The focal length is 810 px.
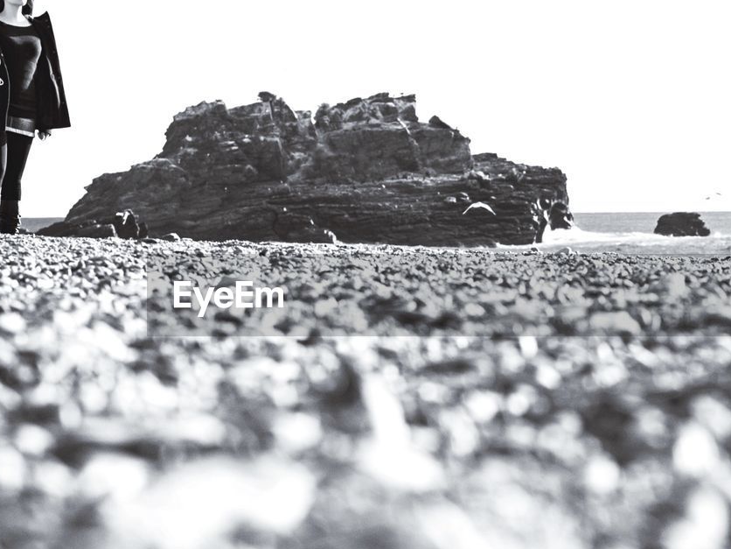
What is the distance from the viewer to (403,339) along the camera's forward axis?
150 inches

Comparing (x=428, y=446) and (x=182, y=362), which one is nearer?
(x=428, y=446)

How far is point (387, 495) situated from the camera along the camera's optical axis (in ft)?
6.10

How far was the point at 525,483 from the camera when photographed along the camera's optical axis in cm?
212

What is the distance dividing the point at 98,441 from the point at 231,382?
86cm

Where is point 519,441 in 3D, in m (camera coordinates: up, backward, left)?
(-0.50, -2.43, -0.46)

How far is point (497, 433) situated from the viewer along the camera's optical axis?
8.26ft

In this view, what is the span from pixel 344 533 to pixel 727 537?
3.00ft

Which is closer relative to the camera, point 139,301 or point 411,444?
point 411,444

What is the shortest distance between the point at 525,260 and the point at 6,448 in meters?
8.14

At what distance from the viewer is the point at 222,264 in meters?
7.67

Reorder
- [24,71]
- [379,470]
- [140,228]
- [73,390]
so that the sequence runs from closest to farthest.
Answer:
1. [379,470]
2. [73,390]
3. [24,71]
4. [140,228]

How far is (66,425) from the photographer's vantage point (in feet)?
8.02

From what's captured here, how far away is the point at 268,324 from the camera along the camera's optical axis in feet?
13.0

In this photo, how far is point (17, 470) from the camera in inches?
79.5

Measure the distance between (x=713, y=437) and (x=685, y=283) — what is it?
13.9 ft

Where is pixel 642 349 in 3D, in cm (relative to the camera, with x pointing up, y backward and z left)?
(-35, -385, -128)

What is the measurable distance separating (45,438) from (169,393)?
1.97 feet

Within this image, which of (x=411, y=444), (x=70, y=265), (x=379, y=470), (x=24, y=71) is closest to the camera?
(x=379, y=470)

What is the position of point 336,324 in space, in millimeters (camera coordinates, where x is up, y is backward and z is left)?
(-255, -4122, 151)

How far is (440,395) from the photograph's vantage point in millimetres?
2833

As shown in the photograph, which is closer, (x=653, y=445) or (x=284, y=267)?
(x=653, y=445)

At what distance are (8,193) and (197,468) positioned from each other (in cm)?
1002
